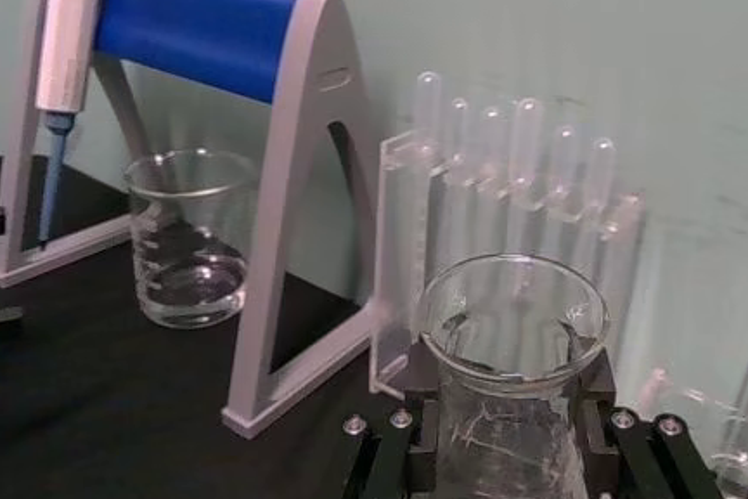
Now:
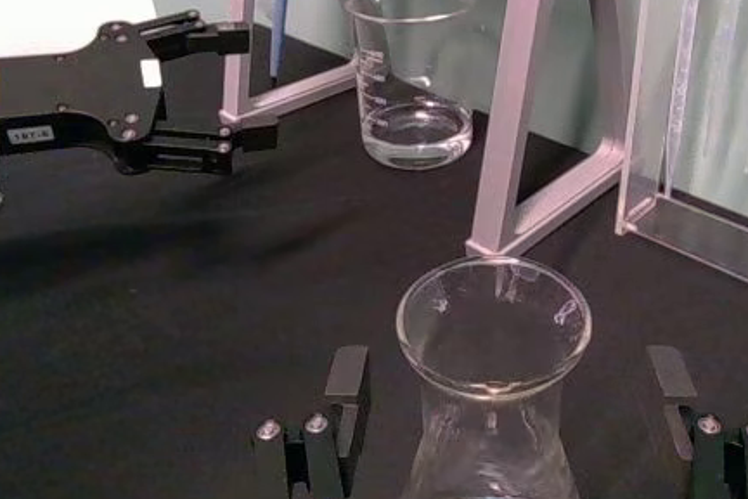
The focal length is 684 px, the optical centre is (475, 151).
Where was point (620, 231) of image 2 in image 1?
[373, 390]
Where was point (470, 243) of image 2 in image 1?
[225, 412]
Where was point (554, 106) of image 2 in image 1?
[330, 263]
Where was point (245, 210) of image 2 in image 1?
out of view
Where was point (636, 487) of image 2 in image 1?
out of view
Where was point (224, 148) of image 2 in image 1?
out of view
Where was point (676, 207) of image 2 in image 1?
hidden
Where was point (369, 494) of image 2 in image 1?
out of view
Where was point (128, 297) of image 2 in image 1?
out of view
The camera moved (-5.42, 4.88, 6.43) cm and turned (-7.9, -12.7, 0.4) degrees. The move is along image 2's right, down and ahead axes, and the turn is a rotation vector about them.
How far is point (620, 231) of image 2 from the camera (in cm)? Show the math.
In image 1: (373, 390)
Lens distortion: small
Without the rotation = (373, 390) rotated by (7.9, 12.7, -0.4) degrees = (528, 287)
Disparity in x = 528 - 620 = -92 px
Pixels from centre = 528 - 475 = 53 px
Depth = (focal length * move right - pixels from centre * move ahead) / disparity = (684 * (-5.42) - 53 * 6.43) / (-92) = (-3707.28 - 340.79) / (-92) = -4048.07 / (-92) = 44.0 cm
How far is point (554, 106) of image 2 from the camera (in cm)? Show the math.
In image 1: (330, 263)
Lens distortion: small
Without the rotation = (330, 263) rotated by (7.9, 12.7, -0.4) degrees = (485, 166)
Disparity in x = 485 - 554 = -69 px
Pixels from centre = 485 - 475 = 10 px
Depth = (focal length * move right - pixels from centre * move ahead) / disparity = (684 * (-5.42) - 10 * 6.43) / (-69) = (-3707.28 - 64.3) / (-69) = -3771.58 / (-69) = 54.7 cm
